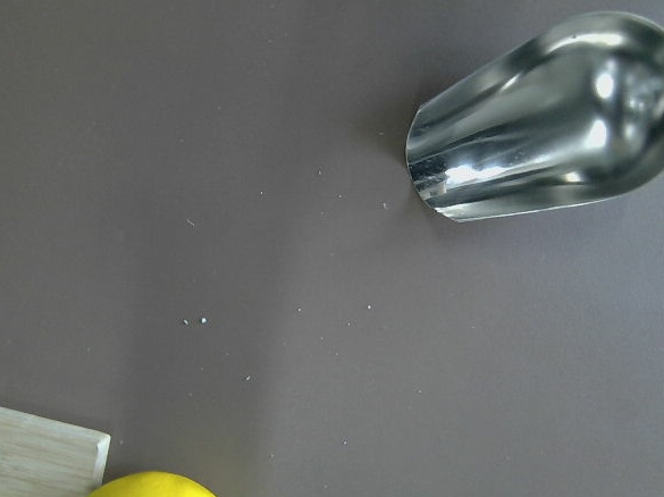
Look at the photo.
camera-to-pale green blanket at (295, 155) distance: Not in frame.
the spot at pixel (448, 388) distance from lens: 32.9 centimeters.
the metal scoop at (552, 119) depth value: 29.4 centimeters.
